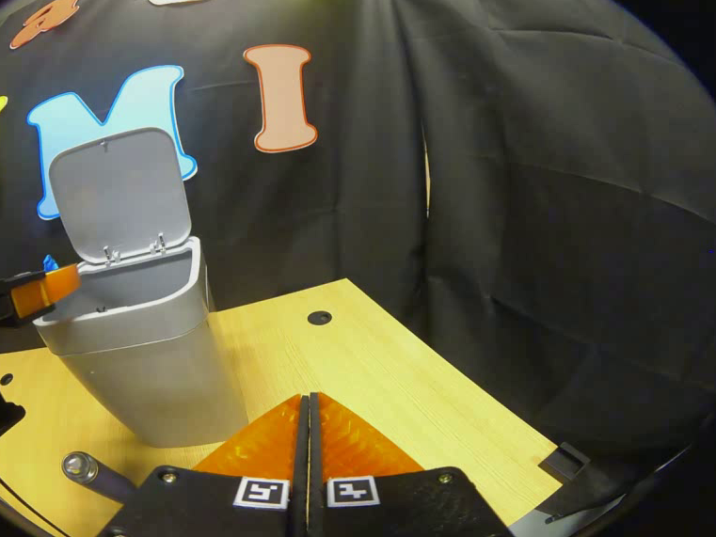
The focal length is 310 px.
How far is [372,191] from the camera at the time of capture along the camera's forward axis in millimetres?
700

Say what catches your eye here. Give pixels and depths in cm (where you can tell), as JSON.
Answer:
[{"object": "wooden desk", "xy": [383, 373], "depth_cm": 46.9}, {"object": "pop can", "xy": [89, 470]}, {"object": "bin", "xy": [147, 373], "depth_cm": 23.3}]

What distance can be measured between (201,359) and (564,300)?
1.936ft

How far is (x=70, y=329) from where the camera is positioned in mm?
175

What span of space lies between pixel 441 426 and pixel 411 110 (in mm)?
709

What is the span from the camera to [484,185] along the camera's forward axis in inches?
21.62

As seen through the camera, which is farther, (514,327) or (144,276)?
(514,327)

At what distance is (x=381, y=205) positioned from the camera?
714mm

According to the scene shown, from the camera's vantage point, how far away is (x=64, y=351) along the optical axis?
0.578 feet

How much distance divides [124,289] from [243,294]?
342mm

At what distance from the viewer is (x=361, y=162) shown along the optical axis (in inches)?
26.48

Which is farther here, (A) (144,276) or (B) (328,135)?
(B) (328,135)

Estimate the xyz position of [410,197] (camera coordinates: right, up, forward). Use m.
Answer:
(0.130, 0.190, 0.698)

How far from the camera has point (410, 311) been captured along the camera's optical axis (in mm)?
850

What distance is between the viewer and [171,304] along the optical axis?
224mm

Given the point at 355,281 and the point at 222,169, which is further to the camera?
the point at 355,281

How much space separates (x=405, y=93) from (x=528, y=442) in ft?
2.606

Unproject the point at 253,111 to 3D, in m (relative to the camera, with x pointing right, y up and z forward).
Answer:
(-0.199, 0.367, 0.509)
